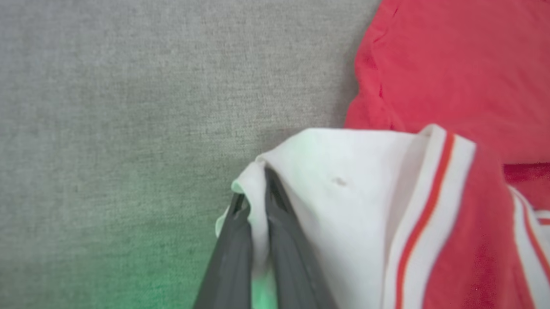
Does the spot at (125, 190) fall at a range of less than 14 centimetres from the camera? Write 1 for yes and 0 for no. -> 1
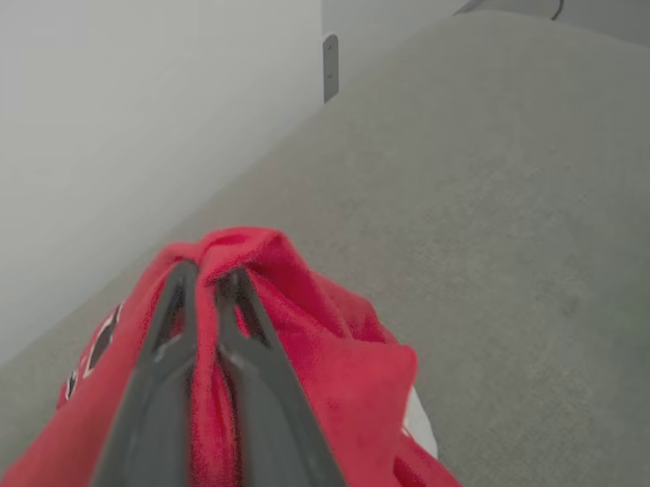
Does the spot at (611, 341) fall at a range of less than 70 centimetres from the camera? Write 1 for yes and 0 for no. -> 1
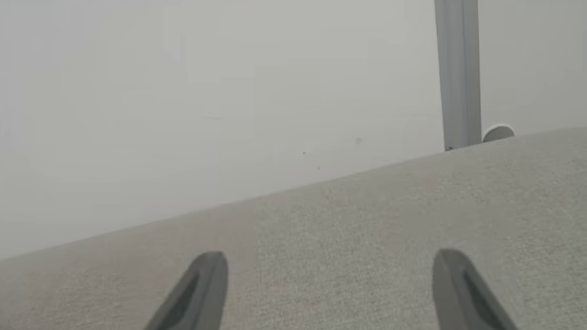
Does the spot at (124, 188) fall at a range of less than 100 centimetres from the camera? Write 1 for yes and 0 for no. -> 1
